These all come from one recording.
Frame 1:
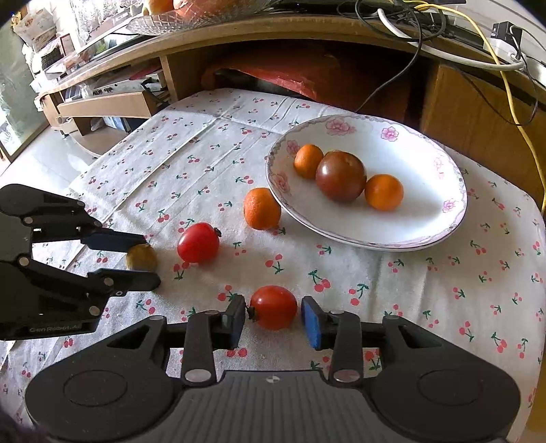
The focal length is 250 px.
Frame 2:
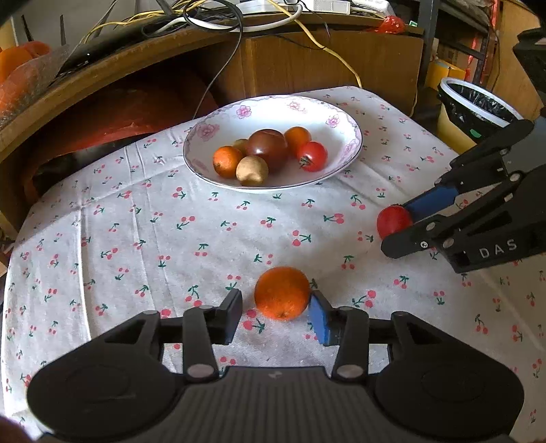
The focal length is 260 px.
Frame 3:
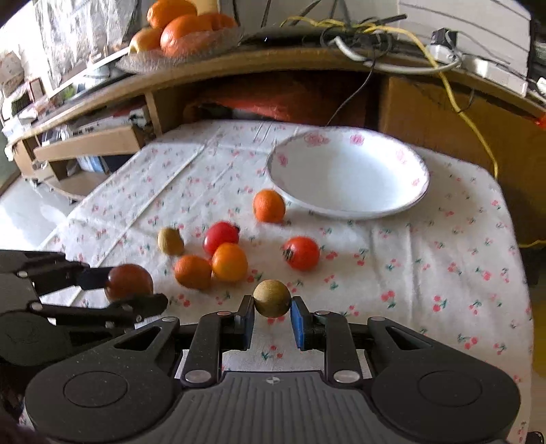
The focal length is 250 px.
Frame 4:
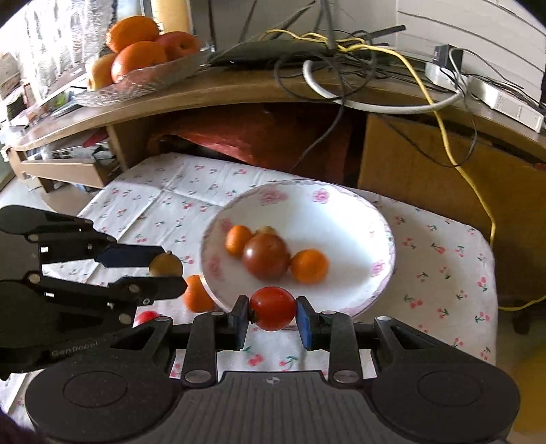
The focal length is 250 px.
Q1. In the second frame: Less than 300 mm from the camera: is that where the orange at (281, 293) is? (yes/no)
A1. yes

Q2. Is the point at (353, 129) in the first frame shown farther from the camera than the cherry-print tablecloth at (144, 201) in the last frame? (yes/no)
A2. no

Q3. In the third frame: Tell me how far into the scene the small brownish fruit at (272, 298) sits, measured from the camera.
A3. 141 mm

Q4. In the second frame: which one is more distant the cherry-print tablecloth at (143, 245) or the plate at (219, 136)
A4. the plate

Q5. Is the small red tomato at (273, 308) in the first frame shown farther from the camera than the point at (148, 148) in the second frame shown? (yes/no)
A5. no

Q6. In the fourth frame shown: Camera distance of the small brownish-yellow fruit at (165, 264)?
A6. 178 mm

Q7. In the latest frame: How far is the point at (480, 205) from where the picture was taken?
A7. 238 mm

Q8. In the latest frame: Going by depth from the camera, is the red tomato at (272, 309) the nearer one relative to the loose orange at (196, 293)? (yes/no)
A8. yes

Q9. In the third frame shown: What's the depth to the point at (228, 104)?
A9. 412 mm

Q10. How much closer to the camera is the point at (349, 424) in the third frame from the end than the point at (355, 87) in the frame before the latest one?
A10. 442 mm

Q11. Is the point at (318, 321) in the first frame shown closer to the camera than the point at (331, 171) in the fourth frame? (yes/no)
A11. yes

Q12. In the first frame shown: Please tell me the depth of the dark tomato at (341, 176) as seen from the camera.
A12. 187 mm

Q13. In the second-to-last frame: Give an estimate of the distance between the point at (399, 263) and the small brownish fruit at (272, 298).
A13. 130 mm

